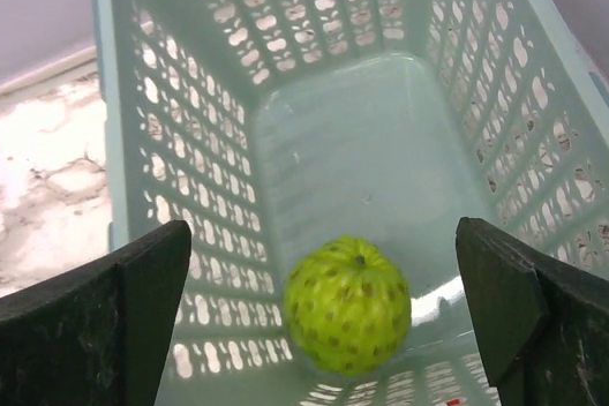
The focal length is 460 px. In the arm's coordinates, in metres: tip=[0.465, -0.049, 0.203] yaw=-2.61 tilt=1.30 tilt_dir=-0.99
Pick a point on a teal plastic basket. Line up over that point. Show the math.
Teal plastic basket: at (332, 65)
Where the gripper would land: (368, 287)
Error right in the picture ≈ -0.028 m
Error up in the picture ≈ 0.188 m
Picture right, in the arm's axes = (cos(yaw), sin(yaw)) = (cos(-2.61), sin(-2.61)) = (-0.862, -0.507)
Picture up, in the arm's axes = (-sin(yaw), cos(yaw)) = (0.507, -0.862)
Move = error right × picture right + error up × picture up = -0.028 × (-0.862, -0.507) + 0.188 × (0.507, -0.862) = (0.119, -0.148) m
New position = tip + move = (0.465, -0.049) + (0.119, -0.148) = (0.584, -0.197) m
Length of the move = √(0.119² + (-0.148)²) = 0.190 m
Already lined up (within 0.02 m)? 0.190 ≥ 0.02, so no
